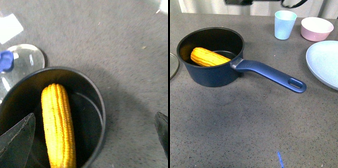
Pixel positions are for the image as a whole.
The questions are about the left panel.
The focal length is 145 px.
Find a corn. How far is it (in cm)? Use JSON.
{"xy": [59, 126], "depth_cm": 23.4}
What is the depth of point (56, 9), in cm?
49.0
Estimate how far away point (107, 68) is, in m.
0.336
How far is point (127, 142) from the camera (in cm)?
25.3
